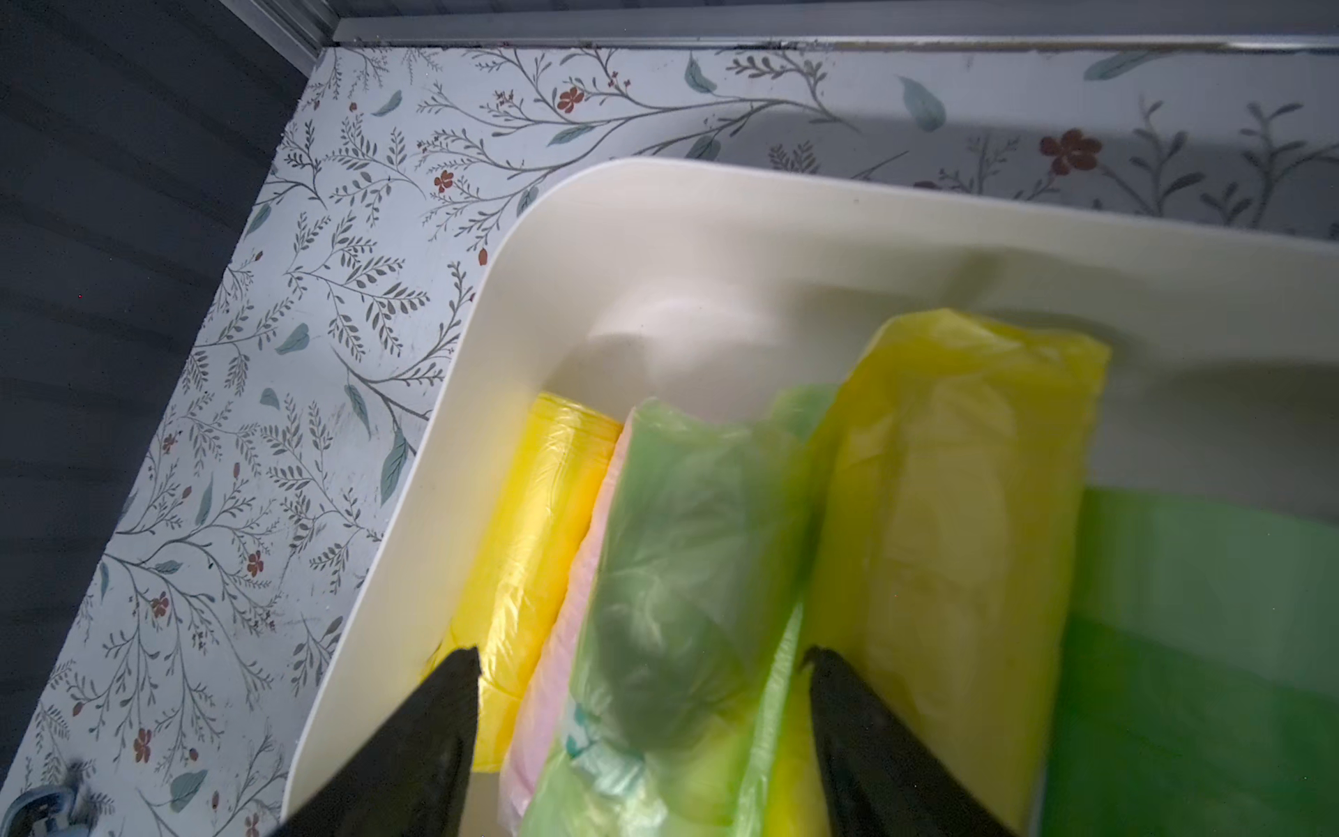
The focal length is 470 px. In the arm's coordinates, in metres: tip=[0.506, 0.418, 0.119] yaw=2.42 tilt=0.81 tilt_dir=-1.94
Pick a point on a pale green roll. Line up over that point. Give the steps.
Pale green roll: pixel (682, 578)
Spot straight below the gripper: (657, 674)
Offset right in the image ≈ 0.007 m
Offset up in the image ≈ 0.018 m
Image right, in the arm's axes = (cos(yaw), sin(yaw)) = (cos(2.42), sin(2.42)) = (-0.751, 0.661)
Image up, in the arm's axes = (-sin(yaw), cos(yaw)) = (-0.661, -0.751)
Move = offset right * image right + offset up * image up = 0.007 * (-0.751, 0.661) + 0.018 * (-0.661, -0.751) = (-0.017, -0.009) m
New position = tip + move = (0.506, 0.418) + (-0.017, -0.009) = (0.489, 0.409) m
Distance to move = sqrt((-0.017)^2 + (-0.009)^2) = 0.019 m
Lined up before moving (within 0.02 m)? 0.019 < 0.02, so yes
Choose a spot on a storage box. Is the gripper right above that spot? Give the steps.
Storage box: pixel (653, 217)
Spot straight below the gripper: (657, 674)
Offset right in the image ≈ -0.011 m
Offset up in the image ≈ 0.129 m
Image right, in the arm's axes = (cos(yaw), sin(yaw)) = (cos(2.42), sin(2.42)) = (-0.751, 0.661)
Image up, in the arm's axes = (-sin(yaw), cos(yaw)) = (-0.661, -0.751)
Move = offset right * image right + offset up * image up = -0.011 * (-0.751, 0.661) + 0.129 * (-0.661, -0.751) = (-0.077, -0.104) m
New position = tip + move = (0.506, 0.418) + (-0.077, -0.104) = (0.429, 0.314) m
Distance to move = sqrt((-0.077)^2 + (-0.104)^2) = 0.129 m
Lined up (within 0.02 m)? 0.129 >= 0.02, so no
